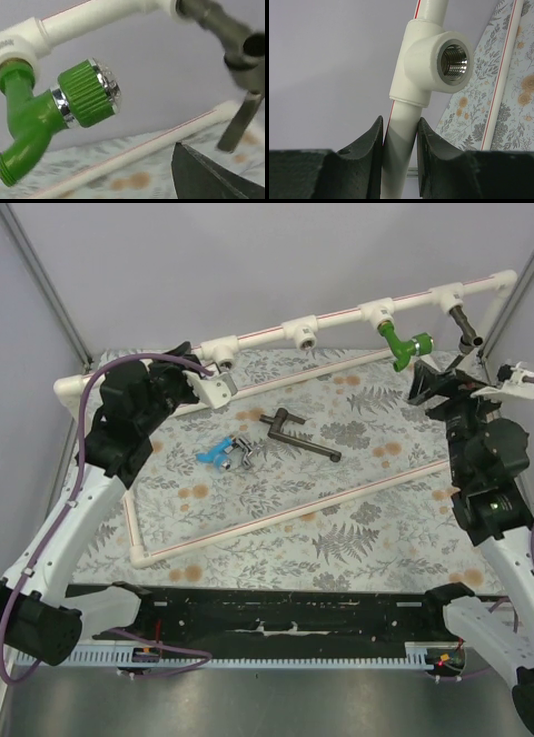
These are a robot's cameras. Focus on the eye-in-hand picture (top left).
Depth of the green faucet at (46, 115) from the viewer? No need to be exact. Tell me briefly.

The camera is 200 mm from the green faucet at (46, 115).

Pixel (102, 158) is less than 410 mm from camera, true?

no

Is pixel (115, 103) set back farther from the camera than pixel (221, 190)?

yes

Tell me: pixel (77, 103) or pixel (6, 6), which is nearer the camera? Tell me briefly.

It looks like pixel (77, 103) is nearer.

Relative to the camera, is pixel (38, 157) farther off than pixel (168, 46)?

no

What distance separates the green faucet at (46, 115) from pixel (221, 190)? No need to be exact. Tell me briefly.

It comes to 125 mm.

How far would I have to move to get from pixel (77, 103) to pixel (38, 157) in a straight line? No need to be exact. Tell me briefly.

The distance is about 37 mm.

